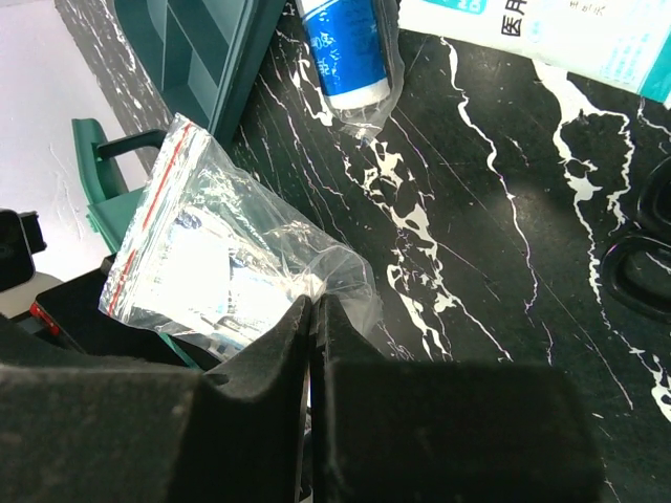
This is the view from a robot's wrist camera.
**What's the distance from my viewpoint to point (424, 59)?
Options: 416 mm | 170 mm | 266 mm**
170 mm

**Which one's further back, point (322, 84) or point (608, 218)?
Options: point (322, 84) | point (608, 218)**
point (322, 84)

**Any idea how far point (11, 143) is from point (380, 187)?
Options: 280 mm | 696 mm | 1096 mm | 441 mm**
696 mm

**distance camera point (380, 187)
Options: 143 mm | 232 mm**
232 mm

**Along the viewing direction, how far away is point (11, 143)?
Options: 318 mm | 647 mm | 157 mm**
647 mm

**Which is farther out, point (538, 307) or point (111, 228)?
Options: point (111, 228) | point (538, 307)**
point (111, 228)

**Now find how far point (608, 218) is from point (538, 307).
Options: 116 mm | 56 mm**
56 mm

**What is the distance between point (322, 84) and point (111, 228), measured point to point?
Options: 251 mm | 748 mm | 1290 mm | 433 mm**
251 mm

